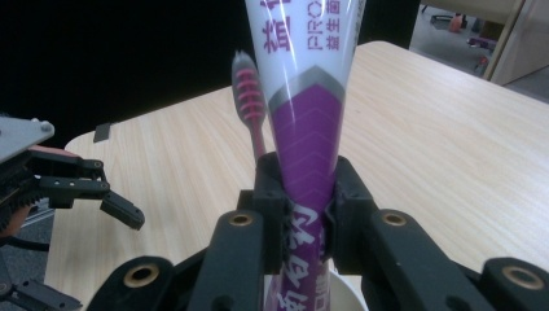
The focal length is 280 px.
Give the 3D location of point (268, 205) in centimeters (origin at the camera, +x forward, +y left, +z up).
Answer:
(7.3, 0.1, -1.3)

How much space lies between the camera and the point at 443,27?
202.5cm

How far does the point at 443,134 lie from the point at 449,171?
64mm

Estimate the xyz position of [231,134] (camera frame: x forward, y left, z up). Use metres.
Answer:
(0.384, 0.058, 0.029)

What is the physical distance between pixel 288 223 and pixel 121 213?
8.76 inches

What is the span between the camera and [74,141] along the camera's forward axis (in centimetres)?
41.1

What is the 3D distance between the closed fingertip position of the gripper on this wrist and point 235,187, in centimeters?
20.8

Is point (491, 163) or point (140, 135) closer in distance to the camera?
point (491, 163)

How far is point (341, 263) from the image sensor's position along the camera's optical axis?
77 millimetres

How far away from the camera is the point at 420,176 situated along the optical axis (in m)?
0.294

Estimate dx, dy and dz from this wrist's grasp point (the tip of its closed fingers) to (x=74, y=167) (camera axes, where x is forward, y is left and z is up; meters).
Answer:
(0.129, 0.181, -0.004)

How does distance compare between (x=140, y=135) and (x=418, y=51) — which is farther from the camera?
(x=418, y=51)

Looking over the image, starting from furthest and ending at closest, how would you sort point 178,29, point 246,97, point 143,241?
point 178,29
point 143,241
point 246,97

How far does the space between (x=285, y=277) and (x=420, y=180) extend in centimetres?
25.5

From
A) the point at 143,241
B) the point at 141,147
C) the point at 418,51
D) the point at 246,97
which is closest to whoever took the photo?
the point at 246,97

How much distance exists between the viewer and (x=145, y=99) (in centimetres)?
51.2

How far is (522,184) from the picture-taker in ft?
0.896

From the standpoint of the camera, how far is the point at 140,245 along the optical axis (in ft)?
0.886

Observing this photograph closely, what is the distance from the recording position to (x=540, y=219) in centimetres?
24.5

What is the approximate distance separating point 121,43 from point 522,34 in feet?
5.321

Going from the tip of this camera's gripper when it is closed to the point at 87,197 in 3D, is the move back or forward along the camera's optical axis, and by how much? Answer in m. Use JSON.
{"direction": "forward", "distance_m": 0.135}

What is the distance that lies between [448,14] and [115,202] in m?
2.560

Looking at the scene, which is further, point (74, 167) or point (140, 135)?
point (140, 135)

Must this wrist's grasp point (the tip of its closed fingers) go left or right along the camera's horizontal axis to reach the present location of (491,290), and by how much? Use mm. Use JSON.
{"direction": "right", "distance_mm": 33}

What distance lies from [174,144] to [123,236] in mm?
139

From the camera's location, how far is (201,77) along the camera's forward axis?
530 mm

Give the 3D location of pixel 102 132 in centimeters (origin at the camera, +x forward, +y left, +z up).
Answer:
(41.8, 25.6, 3.4)
